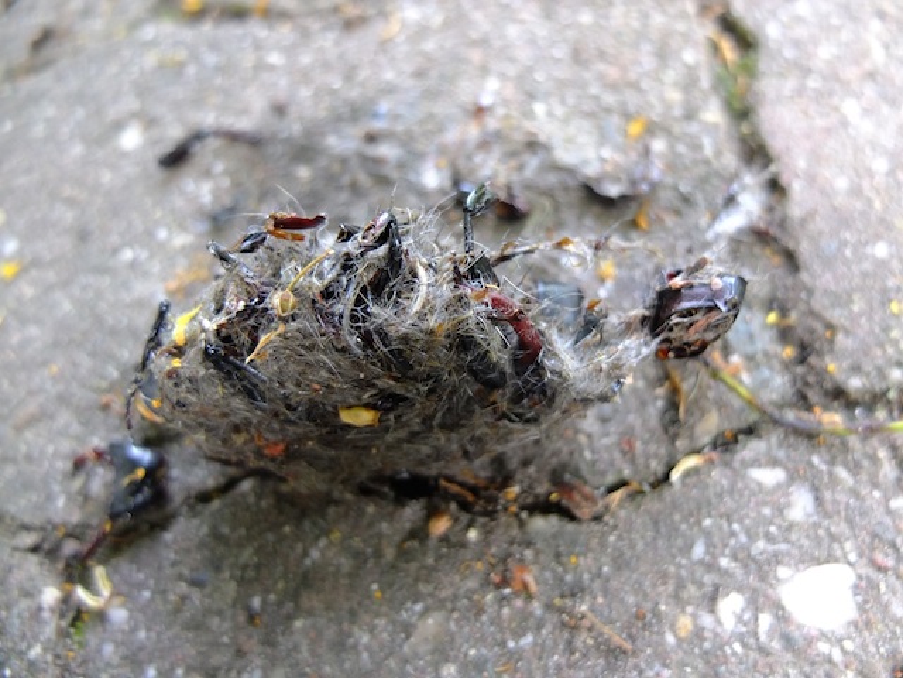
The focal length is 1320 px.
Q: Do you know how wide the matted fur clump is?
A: approximately 1.9 centimeters
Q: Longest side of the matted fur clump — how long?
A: approximately 4.4 centimeters
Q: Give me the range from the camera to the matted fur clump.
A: approximately 9.4 centimeters
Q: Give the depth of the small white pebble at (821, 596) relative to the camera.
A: approximately 10.8 centimeters
